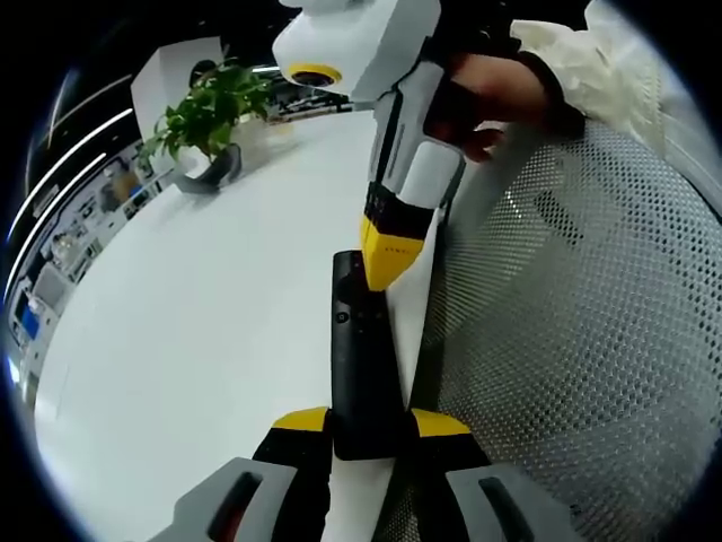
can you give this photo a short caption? two yellow-tipped grippers hold a black remote at the edge of a white table.
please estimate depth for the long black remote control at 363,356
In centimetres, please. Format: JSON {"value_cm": 12.8}
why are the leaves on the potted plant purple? they aren't, they're green
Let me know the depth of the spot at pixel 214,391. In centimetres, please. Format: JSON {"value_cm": 13.1}
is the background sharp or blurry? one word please blurry
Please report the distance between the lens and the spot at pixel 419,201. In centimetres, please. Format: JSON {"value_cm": 9.6}
